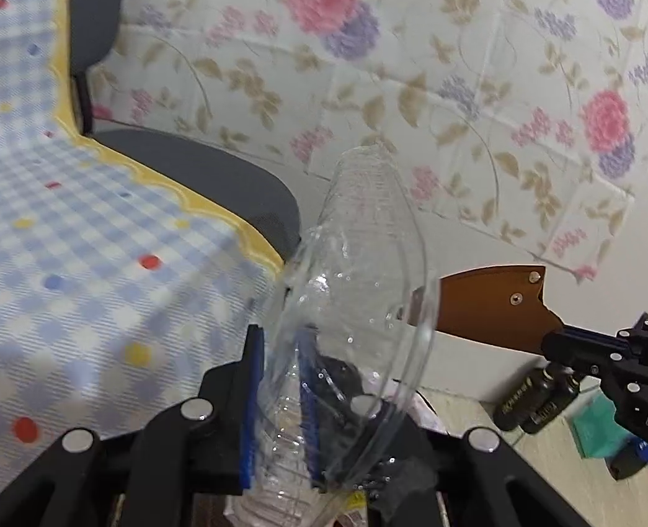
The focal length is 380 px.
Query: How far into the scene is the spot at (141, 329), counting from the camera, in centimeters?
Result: 21.2
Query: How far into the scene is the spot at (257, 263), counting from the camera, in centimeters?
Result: 30.1
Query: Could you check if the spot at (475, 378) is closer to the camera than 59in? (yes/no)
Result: Yes.
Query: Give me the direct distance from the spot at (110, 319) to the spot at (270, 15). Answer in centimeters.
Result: 49.0
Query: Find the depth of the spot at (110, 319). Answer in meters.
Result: 0.204
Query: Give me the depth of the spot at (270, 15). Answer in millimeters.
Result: 477
